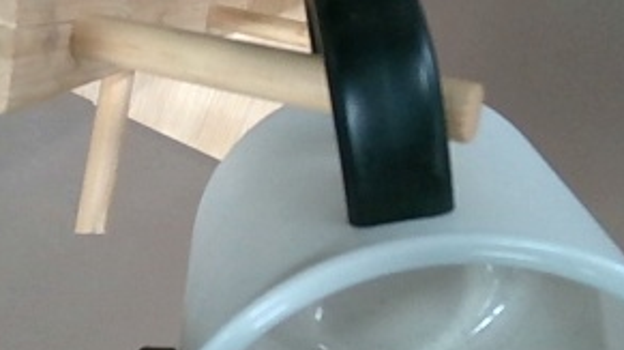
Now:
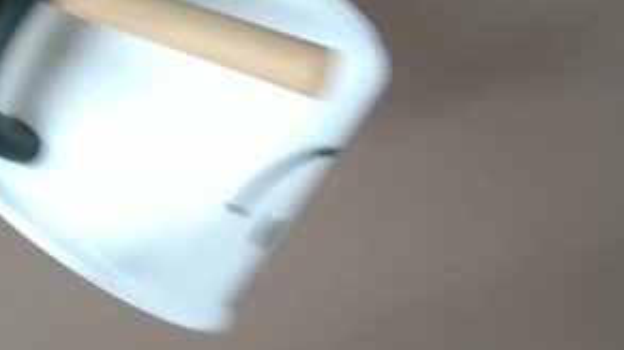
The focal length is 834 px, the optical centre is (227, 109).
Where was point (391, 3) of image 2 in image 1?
[479, 21]
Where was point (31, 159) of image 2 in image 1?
moved
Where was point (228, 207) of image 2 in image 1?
moved
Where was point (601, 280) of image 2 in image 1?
out of view
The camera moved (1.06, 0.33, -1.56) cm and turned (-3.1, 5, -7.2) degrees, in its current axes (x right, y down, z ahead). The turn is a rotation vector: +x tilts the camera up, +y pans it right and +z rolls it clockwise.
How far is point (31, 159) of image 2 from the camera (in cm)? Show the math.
In image 1: it moved, so can't triangulate
Estimated depth ≈ 19.8 cm
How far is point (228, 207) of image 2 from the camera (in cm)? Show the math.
In image 1: it moved, so can't triangulate
Estimated depth ≈ 20.4 cm
